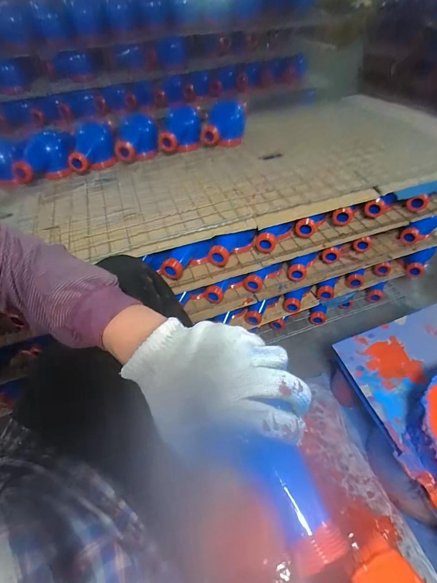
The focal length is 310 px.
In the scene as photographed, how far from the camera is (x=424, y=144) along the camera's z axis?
0.705 meters

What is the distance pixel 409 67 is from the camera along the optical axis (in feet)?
4.174

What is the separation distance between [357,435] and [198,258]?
20.26 inches

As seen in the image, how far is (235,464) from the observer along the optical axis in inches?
27.60

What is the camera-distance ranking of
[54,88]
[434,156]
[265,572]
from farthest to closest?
[54,88] > [434,156] > [265,572]

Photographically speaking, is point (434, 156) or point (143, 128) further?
point (143, 128)

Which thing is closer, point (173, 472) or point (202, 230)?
point (202, 230)

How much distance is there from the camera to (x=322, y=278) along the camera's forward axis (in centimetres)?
77.0

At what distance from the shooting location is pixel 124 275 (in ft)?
1.494

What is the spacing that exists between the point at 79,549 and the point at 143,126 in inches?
32.68

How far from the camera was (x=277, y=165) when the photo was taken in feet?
2.429

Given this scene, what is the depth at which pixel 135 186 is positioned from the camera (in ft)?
2.454

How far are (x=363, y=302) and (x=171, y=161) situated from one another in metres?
0.689

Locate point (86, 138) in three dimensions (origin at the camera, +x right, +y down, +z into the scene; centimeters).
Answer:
(-31.9, -36.9, 75.8)

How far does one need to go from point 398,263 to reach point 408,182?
319 millimetres

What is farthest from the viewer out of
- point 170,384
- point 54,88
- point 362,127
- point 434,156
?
point 54,88

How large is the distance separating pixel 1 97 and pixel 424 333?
4.380 feet

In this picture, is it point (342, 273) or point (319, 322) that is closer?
point (342, 273)

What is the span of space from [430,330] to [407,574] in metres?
0.467

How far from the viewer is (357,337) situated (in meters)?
0.591

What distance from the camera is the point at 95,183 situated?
29.50 inches

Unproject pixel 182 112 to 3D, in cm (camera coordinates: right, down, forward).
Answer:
(-8.8, -44.4, 78.0)

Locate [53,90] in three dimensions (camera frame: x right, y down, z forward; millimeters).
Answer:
(-506, -616, 965)
